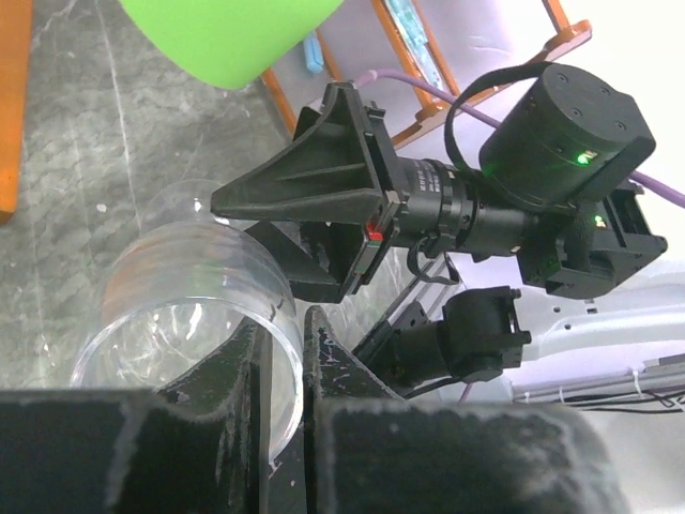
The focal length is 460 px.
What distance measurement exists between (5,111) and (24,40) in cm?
6.3

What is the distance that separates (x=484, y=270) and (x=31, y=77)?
2.204 ft

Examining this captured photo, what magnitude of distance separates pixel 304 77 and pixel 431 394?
0.434 metres

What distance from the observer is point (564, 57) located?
627 millimetres

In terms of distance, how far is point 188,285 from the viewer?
139mm

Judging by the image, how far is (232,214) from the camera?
0.212 meters

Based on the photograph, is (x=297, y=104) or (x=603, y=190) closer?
(x=603, y=190)

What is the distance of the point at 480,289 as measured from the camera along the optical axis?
0.483 m

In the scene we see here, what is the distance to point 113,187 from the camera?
1.092ft

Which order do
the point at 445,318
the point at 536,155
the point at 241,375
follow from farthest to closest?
the point at 445,318 > the point at 536,155 > the point at 241,375

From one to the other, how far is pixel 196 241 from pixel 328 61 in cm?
56.3

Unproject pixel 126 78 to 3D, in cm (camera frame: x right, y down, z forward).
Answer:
(-18.4, -15.2, 38.1)

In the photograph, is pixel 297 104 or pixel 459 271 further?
pixel 459 271

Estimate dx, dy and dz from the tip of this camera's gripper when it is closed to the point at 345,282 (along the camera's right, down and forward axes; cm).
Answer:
(1.7, -0.4, 11.8)

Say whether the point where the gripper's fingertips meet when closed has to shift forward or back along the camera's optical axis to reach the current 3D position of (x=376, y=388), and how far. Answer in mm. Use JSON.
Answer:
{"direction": "back", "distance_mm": 64}

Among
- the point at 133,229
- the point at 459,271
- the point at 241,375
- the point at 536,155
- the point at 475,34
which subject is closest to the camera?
the point at 241,375

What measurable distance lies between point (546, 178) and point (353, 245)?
11.1cm

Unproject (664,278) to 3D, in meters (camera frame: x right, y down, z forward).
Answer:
(0.238, 0.016, 0.355)

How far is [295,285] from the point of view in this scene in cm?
26.1

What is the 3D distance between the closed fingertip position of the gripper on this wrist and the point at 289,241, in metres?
0.123

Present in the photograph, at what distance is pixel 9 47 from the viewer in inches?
11.24

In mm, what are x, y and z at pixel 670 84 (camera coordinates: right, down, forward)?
(406, -215, 597)

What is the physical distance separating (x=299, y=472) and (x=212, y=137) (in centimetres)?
31.3

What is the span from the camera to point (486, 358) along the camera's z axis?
45.9 cm

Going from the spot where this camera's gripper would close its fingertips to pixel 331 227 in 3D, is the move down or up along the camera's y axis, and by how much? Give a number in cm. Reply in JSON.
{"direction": "up", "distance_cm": 3.6}

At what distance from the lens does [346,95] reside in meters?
0.273

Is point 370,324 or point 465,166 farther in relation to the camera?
point 370,324
